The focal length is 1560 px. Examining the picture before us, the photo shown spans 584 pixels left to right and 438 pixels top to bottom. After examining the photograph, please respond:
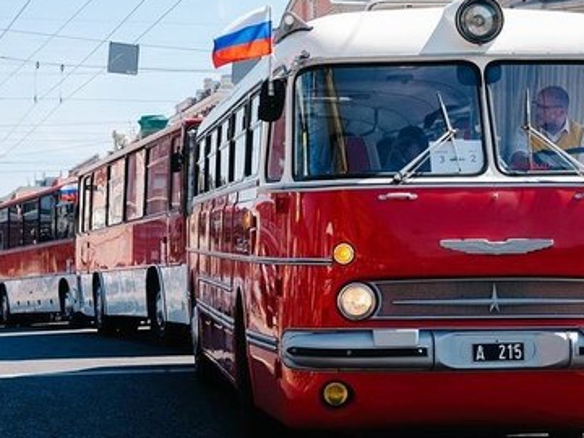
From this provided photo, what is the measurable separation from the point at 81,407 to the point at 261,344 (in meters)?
3.70

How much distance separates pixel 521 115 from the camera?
859cm

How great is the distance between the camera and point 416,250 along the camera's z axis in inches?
319

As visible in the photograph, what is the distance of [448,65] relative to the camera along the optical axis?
864 centimetres

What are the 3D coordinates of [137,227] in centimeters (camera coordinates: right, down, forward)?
(-219, 13, 2203)

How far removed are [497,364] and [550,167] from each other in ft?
3.76

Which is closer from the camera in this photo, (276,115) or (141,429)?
(276,115)

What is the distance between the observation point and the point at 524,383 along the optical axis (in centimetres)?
809

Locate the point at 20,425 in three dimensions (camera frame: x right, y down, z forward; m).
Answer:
(-2.00, 1.52, 11.42)

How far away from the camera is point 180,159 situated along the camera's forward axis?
62.7ft

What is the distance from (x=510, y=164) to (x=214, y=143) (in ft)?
15.9

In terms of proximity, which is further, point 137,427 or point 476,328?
point 137,427

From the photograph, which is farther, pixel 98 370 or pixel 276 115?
pixel 98 370

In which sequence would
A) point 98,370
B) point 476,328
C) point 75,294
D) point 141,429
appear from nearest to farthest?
point 476,328, point 141,429, point 98,370, point 75,294

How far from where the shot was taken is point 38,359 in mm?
18514

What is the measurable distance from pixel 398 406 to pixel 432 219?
39.0 inches

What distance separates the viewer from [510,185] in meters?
8.28

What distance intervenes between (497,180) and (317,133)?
103 cm

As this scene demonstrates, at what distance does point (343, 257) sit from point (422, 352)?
2.15 feet

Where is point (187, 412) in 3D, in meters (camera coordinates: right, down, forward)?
(-0.81, 1.50, 12.06)

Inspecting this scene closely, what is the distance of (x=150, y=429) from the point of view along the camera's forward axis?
11101 millimetres

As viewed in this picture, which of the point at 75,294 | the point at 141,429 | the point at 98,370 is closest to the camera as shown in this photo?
the point at 141,429

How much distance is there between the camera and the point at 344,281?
26.7ft
